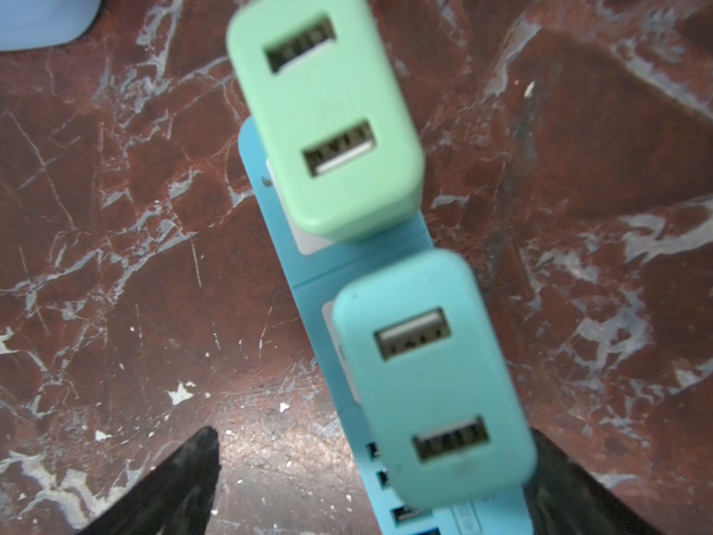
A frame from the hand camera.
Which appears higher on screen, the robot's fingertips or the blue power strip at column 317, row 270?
The blue power strip at column 317, row 270.
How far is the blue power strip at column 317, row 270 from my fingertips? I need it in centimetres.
5.2 centimetres.
